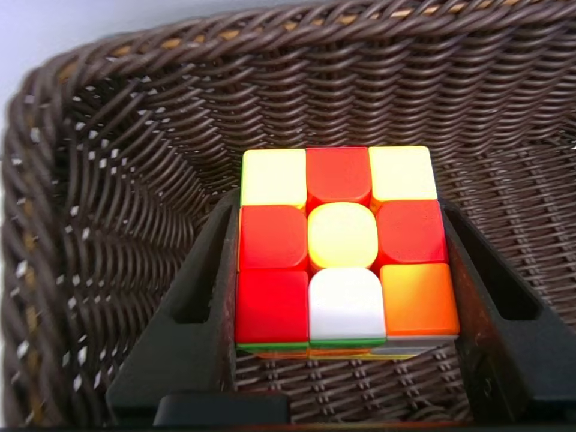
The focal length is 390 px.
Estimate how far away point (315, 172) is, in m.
0.12
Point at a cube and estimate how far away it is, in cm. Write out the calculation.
Pixel: (341, 246)
Endpoints: (307, 235), (377, 234)
Apparent span = √((377 - 307)² + (235 - 234)²) = 70 px
Physical span ≈ 2.0 cm
Depth = focal length × physical span / apparent span = 390 × 2.0 / 70 = 11.1 cm
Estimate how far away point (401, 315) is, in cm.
10.3
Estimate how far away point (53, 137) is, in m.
0.12
